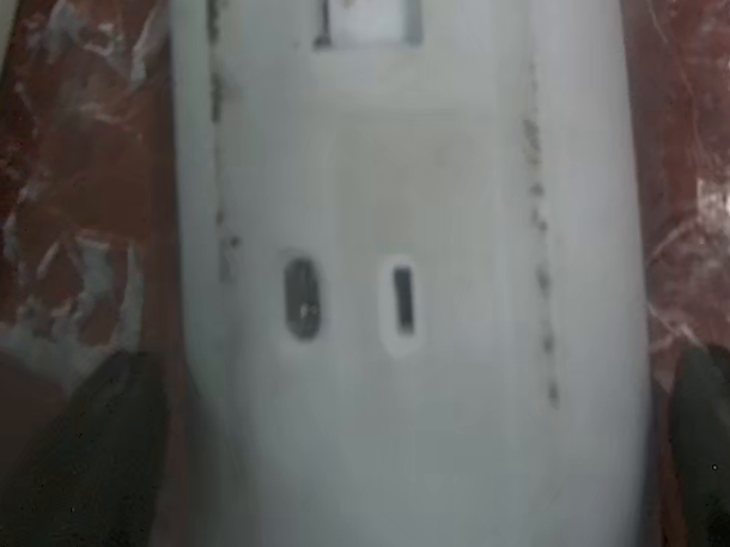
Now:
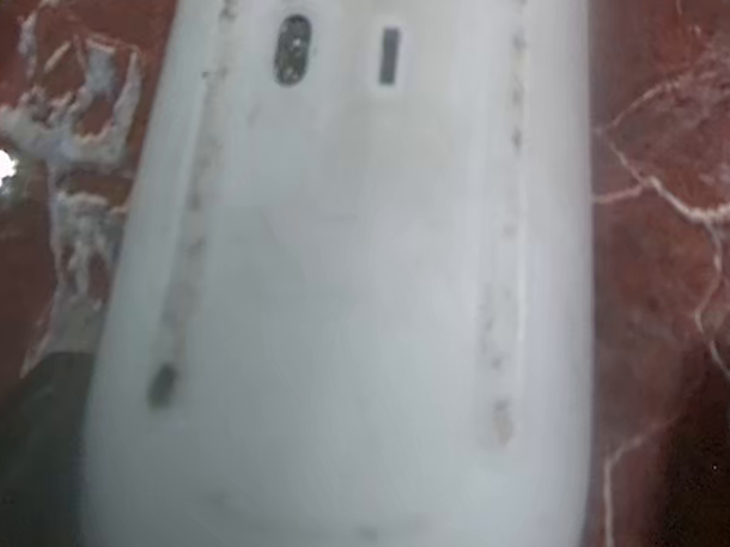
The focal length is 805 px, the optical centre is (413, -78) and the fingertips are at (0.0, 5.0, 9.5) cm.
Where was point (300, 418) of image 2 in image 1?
out of view
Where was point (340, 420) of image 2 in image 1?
out of view
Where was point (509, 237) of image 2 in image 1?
[555, 498]
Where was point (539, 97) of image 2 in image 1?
[572, 339]
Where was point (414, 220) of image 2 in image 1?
[456, 482]
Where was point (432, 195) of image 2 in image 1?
[470, 455]
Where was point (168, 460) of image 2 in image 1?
out of view
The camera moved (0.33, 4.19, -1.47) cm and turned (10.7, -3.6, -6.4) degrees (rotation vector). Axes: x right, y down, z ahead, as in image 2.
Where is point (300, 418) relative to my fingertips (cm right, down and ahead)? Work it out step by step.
Same point in image 1: out of view, so can't triangulate
Estimated depth: about 7.8 cm
Right of the camera: about -1.1 cm
Down from the camera: about 4.5 cm
Offset = (right, down, depth) - fingertips = (-1.1, 4.5, 7.8) - (0.0, 5.0, 9.5) = (-1.1, -0.5, -1.7) cm
Between the fingers? maybe
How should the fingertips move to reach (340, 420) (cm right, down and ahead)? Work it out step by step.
Same point in image 1: out of view, so can't triangulate
Estimated depth: about 7.8 cm
Right of the camera: about -0.7 cm
Down from the camera: about 4.5 cm
Offset = (right, down, depth) - fingertips = (-0.7, 4.5, 7.8) - (0.0, 5.0, 9.5) = (-0.7, -0.5, -1.7) cm
Between the fingers? maybe
